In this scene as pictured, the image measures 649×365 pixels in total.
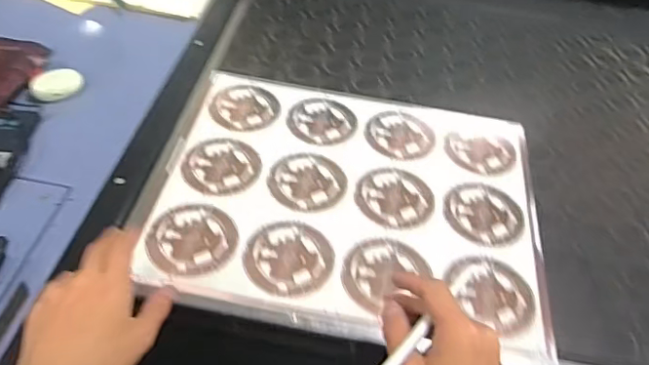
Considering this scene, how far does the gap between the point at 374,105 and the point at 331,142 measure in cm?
9.2

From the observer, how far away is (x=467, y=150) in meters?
0.677

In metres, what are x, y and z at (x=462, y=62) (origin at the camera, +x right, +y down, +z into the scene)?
(0.201, -0.174, 0.802)

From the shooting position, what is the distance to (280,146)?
64.9cm

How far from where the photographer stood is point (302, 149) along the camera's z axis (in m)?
0.652

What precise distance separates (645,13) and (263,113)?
71.6cm

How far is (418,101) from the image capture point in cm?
74.1

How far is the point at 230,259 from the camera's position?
539 millimetres

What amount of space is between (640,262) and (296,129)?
40.7 centimetres

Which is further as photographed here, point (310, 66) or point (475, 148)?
point (310, 66)

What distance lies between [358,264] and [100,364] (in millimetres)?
255

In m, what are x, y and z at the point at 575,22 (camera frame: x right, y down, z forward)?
(0.411, -0.261, 0.906)

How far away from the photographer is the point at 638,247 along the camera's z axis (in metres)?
0.604

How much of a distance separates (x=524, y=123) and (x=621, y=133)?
12.8 cm

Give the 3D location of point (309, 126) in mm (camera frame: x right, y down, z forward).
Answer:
(-19, -70, 679)

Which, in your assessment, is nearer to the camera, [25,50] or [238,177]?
[238,177]

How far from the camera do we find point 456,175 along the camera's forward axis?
0.649 metres

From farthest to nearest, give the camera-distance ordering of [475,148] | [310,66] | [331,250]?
[310,66]
[475,148]
[331,250]

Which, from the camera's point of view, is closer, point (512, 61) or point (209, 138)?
point (209, 138)

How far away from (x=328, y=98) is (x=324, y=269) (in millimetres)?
261

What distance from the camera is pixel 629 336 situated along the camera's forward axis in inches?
21.08

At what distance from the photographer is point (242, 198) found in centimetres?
59.2

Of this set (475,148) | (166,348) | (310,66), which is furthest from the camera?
(310,66)
